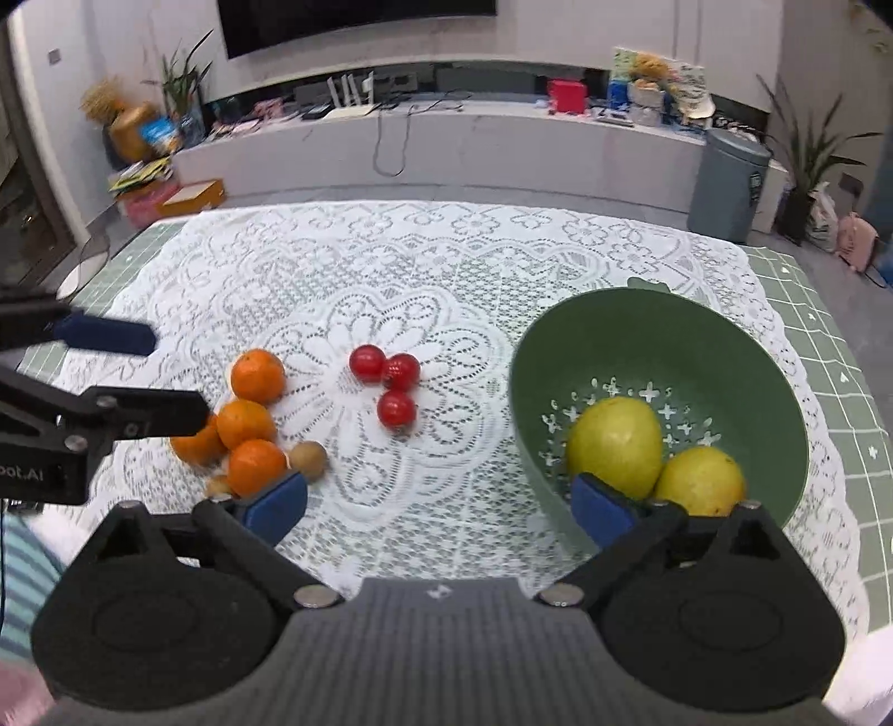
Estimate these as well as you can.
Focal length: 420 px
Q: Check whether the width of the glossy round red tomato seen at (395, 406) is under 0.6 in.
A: no
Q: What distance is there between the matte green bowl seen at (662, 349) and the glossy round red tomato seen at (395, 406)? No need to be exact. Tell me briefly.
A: roughly 8 in
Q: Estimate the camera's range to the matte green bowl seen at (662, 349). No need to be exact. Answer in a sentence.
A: It's about 11 in away.
